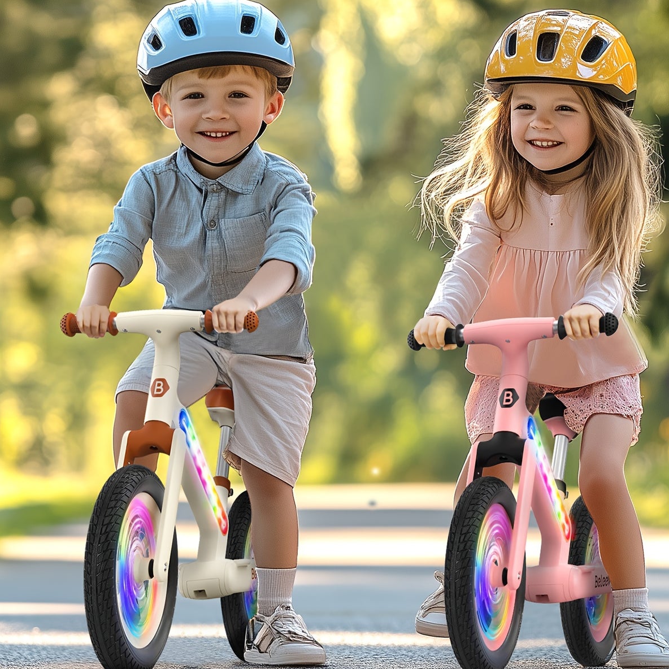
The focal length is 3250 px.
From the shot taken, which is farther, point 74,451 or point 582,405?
point 74,451

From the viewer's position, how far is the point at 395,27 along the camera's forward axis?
3998 centimetres

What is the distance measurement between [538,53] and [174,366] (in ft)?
5.07

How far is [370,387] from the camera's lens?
61909 millimetres

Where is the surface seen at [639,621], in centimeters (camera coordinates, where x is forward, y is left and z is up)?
(898, -85, -80)

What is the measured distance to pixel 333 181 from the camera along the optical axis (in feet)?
232

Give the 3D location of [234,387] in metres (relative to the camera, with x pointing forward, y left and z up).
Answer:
(9.43, 0.29, -0.15)

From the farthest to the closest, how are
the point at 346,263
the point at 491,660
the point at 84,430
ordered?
the point at 84,430, the point at 346,263, the point at 491,660

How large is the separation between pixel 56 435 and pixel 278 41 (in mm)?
67395

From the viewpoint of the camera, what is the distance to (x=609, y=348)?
30.8ft

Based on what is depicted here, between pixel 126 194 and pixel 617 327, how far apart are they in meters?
1.78

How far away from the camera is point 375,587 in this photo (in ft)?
52.3

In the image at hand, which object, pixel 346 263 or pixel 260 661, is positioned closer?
pixel 260 661

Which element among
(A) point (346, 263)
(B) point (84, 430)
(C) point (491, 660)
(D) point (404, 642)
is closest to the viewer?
(C) point (491, 660)

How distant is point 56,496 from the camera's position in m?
37.5

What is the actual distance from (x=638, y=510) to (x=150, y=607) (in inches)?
892

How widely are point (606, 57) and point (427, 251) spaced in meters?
40.1

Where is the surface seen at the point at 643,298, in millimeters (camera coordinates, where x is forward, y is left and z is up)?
(25947, -2471, 292)

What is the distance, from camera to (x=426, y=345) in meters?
8.47

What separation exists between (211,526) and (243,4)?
5.17 feet

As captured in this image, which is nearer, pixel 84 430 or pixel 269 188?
pixel 269 188

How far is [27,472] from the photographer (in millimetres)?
68700

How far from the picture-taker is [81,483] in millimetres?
46733
